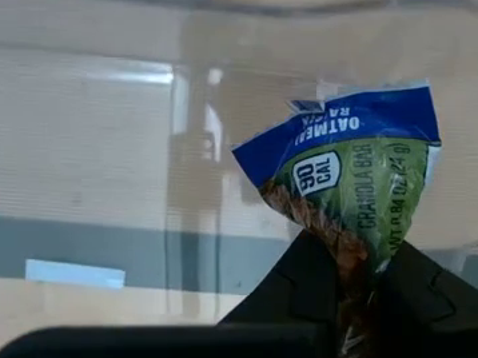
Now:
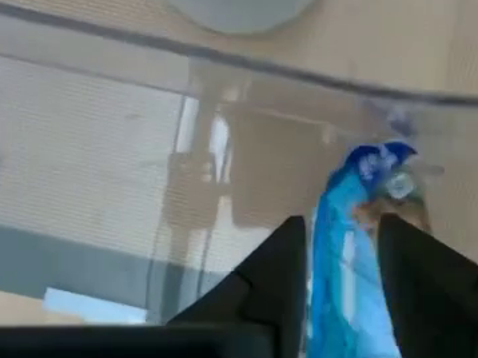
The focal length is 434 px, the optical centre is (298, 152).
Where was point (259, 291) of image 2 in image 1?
on the gripper
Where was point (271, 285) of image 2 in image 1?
on the gripper
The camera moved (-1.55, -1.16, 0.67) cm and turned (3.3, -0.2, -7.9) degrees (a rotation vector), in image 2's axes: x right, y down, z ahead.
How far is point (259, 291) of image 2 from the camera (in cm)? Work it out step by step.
Same point in image 1: it moves with the camera, so can't triangulate
Depth by eye ~ 6.7 cm
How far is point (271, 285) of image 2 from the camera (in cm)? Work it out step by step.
Same point in image 1: it moves with the camera, so can't triangulate
Depth by eye ~ 6.9 cm
